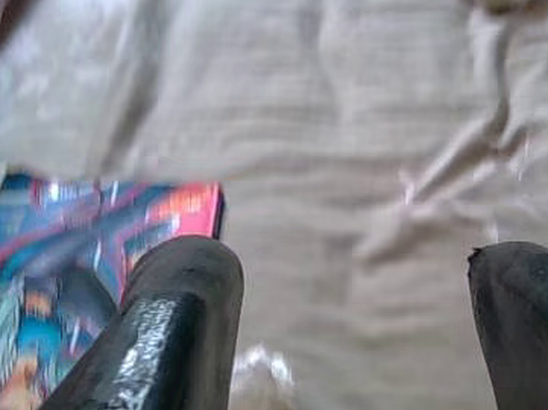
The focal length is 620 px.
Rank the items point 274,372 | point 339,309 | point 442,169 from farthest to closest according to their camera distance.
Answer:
point 442,169, point 339,309, point 274,372

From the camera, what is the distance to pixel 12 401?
1.184ft

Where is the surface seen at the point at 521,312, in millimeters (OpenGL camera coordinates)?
(32, -14, -77)

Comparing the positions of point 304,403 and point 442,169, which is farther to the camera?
point 442,169

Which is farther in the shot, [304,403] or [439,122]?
[439,122]

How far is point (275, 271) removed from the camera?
0.419m

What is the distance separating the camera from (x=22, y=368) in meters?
0.373

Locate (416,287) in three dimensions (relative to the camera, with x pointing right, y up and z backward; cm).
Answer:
(9.6, -5.5, -40.2)

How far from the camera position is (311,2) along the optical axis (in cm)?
61.8

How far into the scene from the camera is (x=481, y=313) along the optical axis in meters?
0.098

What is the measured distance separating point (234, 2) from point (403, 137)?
0.793 ft

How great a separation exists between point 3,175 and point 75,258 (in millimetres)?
124

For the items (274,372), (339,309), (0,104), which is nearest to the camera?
(274,372)

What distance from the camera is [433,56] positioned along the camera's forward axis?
0.555 m

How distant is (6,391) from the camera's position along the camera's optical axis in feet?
1.196

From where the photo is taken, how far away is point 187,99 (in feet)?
1.767

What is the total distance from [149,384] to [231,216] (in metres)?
0.392

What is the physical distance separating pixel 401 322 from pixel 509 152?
0.181 metres

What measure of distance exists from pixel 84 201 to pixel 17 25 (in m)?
0.257

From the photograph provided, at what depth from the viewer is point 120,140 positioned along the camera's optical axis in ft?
1.679

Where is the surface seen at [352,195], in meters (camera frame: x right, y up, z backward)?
(0.060, 0.008, -0.458)

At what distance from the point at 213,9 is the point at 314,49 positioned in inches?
4.56
